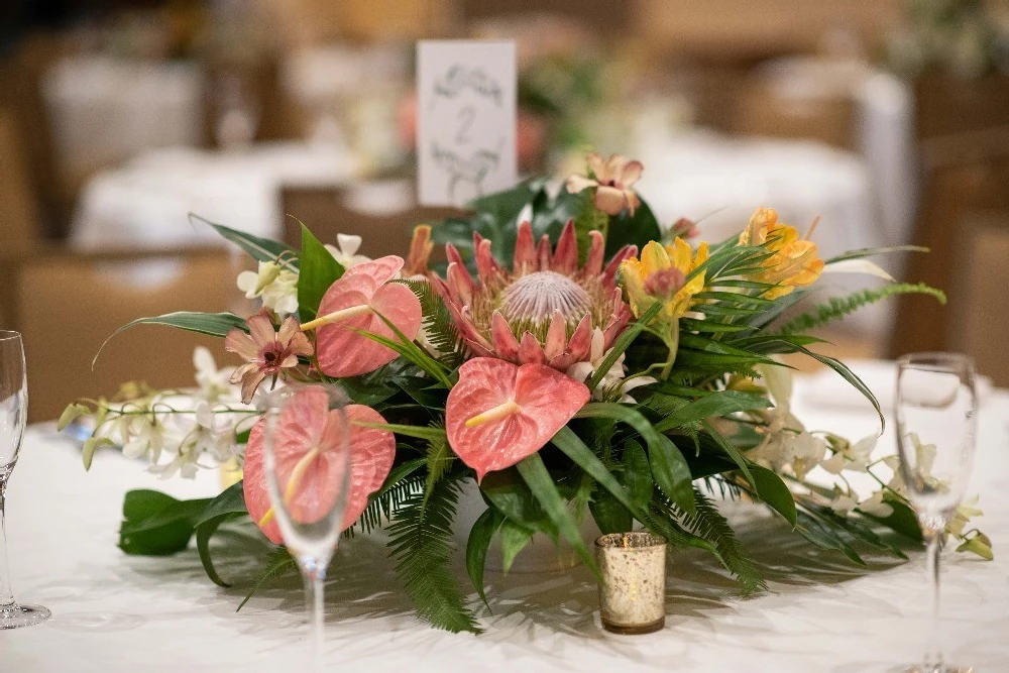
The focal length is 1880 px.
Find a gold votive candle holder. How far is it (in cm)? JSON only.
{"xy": [632, 581], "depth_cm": 133.2}
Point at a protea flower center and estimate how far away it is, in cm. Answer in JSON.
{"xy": [538, 299], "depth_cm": 138.4}
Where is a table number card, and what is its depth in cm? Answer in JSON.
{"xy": [465, 119], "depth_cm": 170.7}
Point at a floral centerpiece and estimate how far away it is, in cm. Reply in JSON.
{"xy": [528, 387], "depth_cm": 133.8}
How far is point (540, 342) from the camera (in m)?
1.376
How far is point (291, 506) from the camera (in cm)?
121.0
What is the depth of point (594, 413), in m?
1.334
